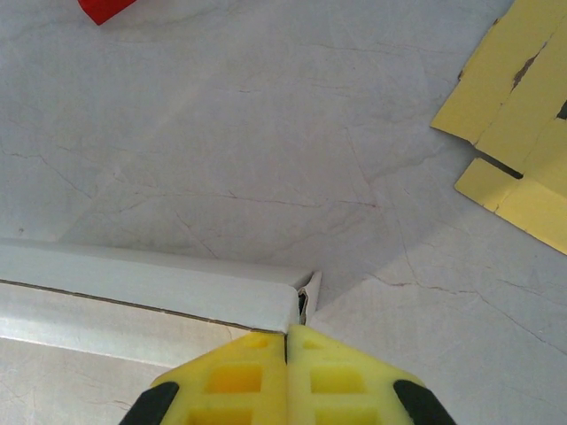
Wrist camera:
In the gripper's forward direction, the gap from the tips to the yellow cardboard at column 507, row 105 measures 6.1 inches.
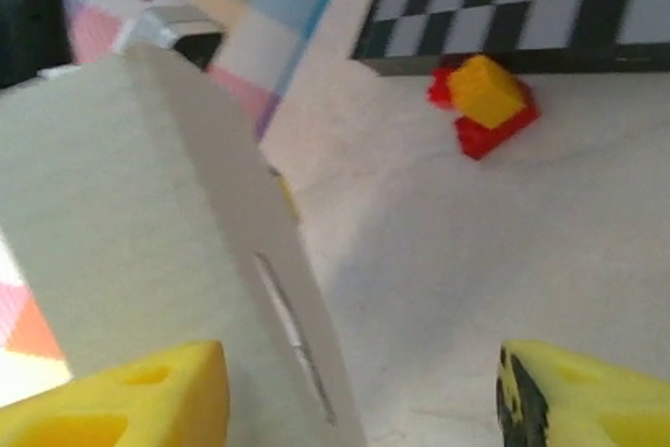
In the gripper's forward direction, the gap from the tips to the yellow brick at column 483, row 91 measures 13.6 inches.
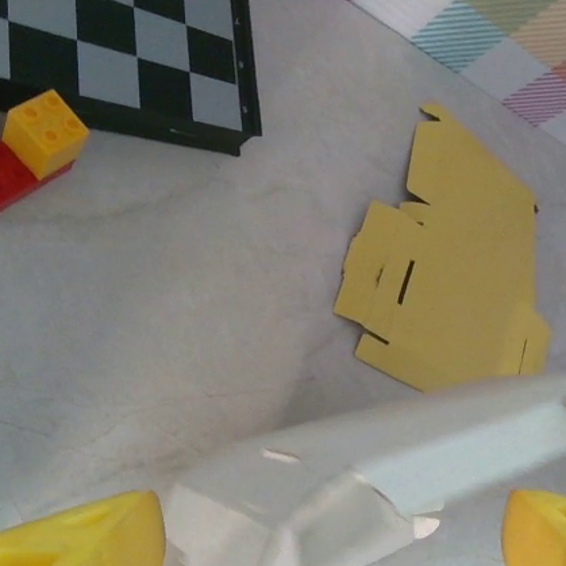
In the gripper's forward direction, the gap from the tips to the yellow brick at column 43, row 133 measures 10.3 inches.
